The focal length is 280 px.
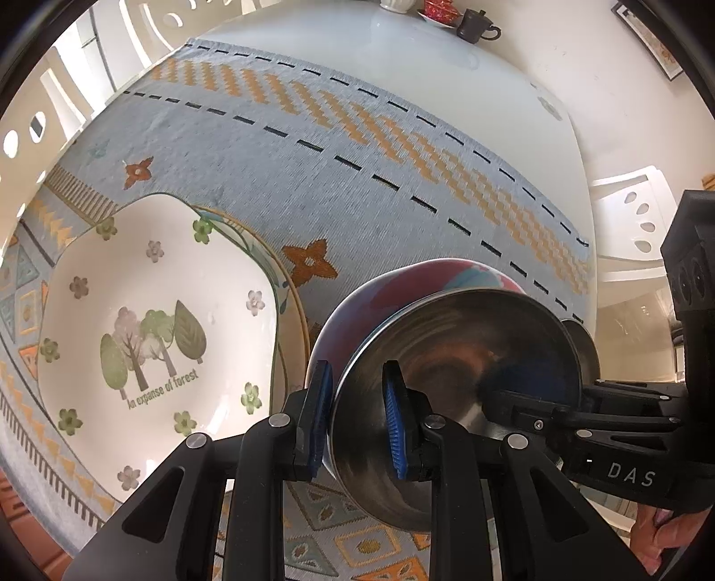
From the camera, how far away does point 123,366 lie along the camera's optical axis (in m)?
0.130

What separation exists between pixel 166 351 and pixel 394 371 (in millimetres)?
136

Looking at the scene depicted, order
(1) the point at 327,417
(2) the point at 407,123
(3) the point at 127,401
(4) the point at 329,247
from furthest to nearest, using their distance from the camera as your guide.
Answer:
(2) the point at 407,123 → (4) the point at 329,247 → (3) the point at 127,401 → (1) the point at 327,417

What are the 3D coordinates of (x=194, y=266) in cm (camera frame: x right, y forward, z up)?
(-9.7, 14.7, 2.0)

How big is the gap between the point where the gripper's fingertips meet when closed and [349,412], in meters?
0.020

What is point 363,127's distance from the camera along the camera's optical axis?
0.244m

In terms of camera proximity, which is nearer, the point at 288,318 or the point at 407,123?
the point at 288,318

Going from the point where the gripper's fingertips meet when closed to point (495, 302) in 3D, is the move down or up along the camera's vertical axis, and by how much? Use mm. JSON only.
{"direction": "up", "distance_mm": 33}

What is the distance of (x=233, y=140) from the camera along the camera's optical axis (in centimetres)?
20.9

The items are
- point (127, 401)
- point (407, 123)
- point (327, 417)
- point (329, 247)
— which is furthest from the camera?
point (407, 123)

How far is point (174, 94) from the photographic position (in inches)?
8.18

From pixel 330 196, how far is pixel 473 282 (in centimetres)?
13.5

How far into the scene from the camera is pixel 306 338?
0.157 m

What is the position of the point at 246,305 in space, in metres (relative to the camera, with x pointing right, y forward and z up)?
(-0.058, 0.140, -0.003)

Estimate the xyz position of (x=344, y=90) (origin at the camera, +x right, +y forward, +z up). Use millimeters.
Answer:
(-11, 255, 245)

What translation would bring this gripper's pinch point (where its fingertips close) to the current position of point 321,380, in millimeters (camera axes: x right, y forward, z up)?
(-13, -25, 3)

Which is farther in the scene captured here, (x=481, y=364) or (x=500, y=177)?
(x=500, y=177)

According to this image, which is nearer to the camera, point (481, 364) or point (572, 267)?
point (481, 364)

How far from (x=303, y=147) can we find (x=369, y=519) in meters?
0.322

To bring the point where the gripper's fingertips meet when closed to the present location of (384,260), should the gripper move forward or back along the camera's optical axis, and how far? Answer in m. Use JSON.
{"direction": "forward", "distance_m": 0.084}

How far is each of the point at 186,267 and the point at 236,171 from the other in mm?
106

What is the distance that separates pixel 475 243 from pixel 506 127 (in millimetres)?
255

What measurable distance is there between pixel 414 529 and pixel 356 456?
48mm

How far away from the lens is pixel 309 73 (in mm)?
252

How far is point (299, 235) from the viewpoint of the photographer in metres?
0.203

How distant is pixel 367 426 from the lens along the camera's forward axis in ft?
0.407

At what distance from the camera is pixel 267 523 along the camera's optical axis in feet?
0.140
